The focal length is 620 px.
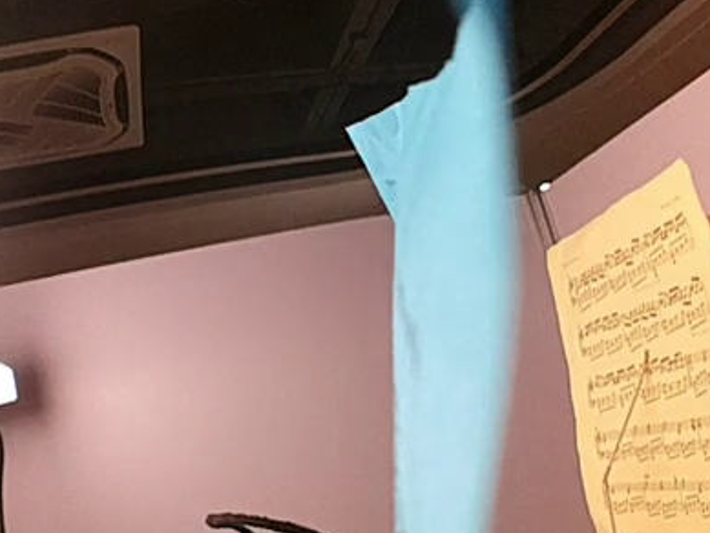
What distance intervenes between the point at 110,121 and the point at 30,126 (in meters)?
0.343

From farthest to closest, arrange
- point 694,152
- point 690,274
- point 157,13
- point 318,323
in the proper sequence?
point 157,13, point 318,323, point 694,152, point 690,274

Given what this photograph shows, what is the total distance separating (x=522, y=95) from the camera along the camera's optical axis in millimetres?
3061

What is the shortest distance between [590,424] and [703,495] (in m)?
0.144

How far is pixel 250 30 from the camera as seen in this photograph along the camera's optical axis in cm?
269.9

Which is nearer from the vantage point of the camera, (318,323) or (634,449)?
(634,449)

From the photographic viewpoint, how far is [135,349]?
858 millimetres

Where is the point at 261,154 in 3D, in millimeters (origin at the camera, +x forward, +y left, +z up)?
(3218, 494, 590)

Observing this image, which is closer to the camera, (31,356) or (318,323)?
(31,356)

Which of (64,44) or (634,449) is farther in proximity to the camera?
(64,44)

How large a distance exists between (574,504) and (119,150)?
93.91 inches

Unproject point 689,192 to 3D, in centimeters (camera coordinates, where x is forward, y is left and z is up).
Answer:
(37.6, -22.6, 5.1)

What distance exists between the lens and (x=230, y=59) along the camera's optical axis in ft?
8.980

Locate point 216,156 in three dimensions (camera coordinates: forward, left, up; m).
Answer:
(3.082, 0.711, 0.561)

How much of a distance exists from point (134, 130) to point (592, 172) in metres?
2.088

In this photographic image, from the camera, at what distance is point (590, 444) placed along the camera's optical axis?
506 millimetres

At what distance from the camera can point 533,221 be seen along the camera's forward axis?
110.3 centimetres

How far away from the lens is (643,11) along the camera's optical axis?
2.444 metres

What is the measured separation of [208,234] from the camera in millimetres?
3187

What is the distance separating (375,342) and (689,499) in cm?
61.8

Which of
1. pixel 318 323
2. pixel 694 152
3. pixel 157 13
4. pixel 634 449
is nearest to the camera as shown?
pixel 634 449

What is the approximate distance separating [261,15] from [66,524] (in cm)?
238.6

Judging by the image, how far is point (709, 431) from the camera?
37.0 cm
